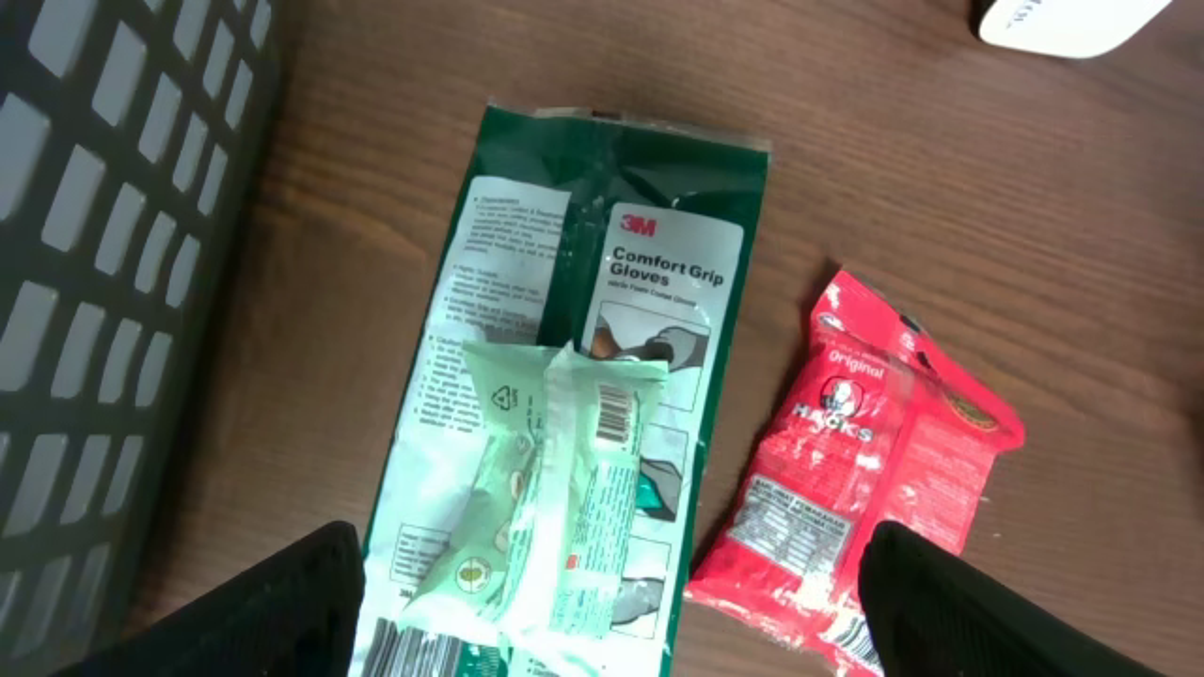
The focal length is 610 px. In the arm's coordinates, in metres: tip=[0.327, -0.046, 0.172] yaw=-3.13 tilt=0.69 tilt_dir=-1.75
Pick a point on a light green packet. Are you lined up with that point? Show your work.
Light green packet: pixel (520, 583)
Going straight down, the gripper lands at: (547, 510)
Error right in the image ≈ -0.008 m
Error up in the image ≈ -0.026 m
Image right, in the arm's axes = (cos(yaw), sin(yaw)) = (cos(-3.13), sin(-3.13)) = (-1.000, -0.012)
Image up, in the arm's axes = (-sin(yaw), cos(yaw)) = (0.012, -1.000)
Move = error right × image right + error up × image up = -0.008 × (-1.000, -0.012) + (-0.026) × (0.012, -1.000) = (0.008, 0.026) m
New position = tip + move = (0.327, -0.046) + (0.008, 0.026) = (0.335, -0.020) m
Length of the move = √(0.008² + 0.026²) = 0.027 m
Lined up (within 0.02 m)? 0.027 ≥ 0.02, so no
